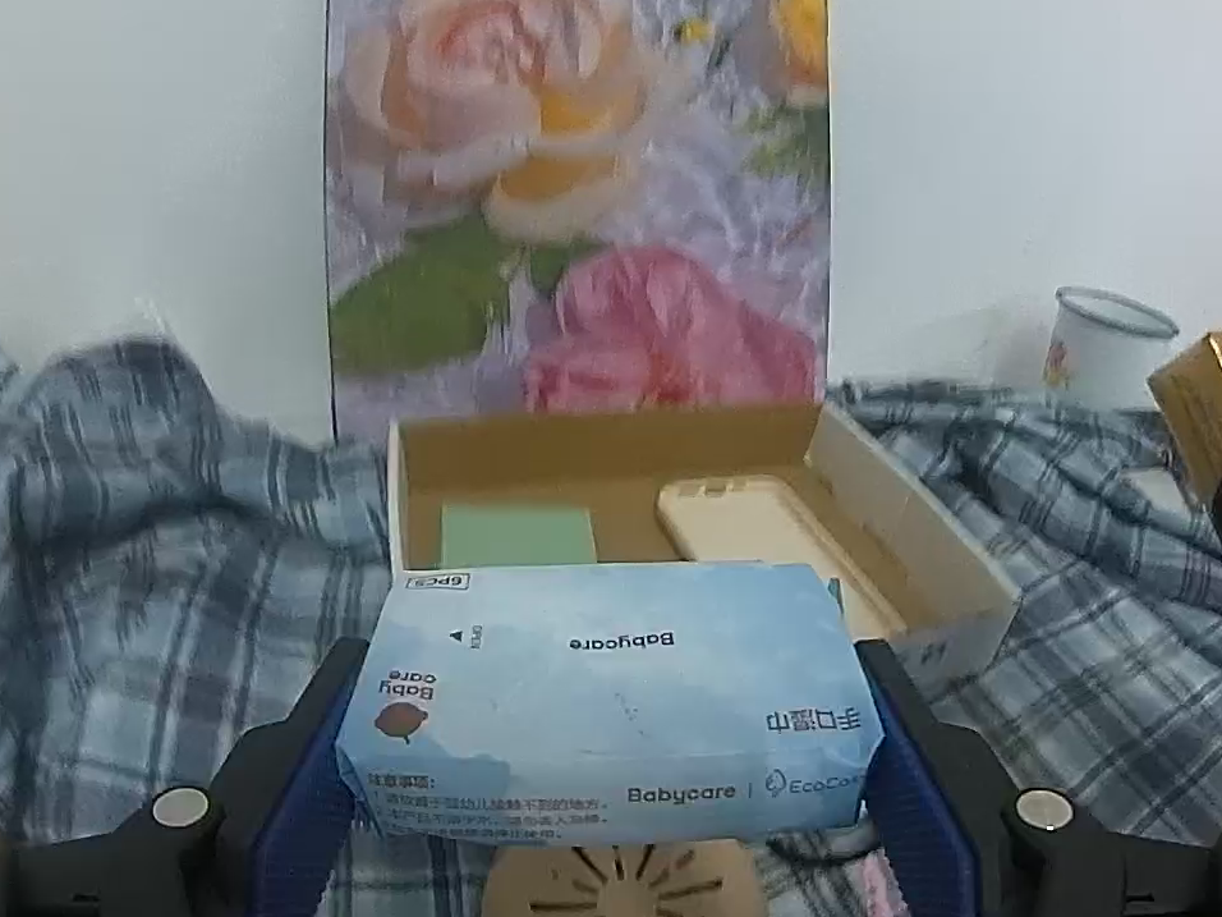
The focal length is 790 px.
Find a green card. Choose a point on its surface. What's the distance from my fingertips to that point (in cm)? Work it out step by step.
Where the fingertips would meet: at (610, 648), depth ≈ 13.1 cm
Green card: at (481, 536), depth ≈ 34.4 cm
Forward = object depth - fingertip depth = 34.4 - 13.1 = 21.3 cm
Right of the fingertips ≈ -5.8 cm
Down from the fingertips ≈ 0.7 cm
Straight-line distance = √(forward² + right² + down²) = √(21.3² + (-5.8)² + 0.7²) = 22.1 cm
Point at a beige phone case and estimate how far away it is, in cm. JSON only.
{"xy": [722, 518], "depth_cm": 38.5}
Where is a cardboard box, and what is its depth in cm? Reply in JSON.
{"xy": [609, 466], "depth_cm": 40.9}
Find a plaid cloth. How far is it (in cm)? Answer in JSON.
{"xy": [147, 571], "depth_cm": 30.6}
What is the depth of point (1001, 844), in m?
0.070
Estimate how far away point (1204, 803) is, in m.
0.220
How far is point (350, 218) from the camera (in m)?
0.398
